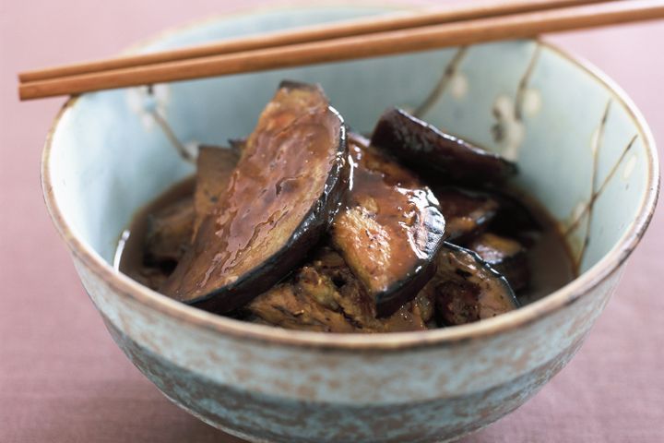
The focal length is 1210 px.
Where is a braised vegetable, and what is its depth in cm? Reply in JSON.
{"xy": [268, 204], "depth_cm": 27.6}
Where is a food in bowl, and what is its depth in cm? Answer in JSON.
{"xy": [347, 225], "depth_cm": 26.7}
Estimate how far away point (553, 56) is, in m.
0.34
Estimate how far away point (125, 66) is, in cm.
32.0
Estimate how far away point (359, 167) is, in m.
0.29
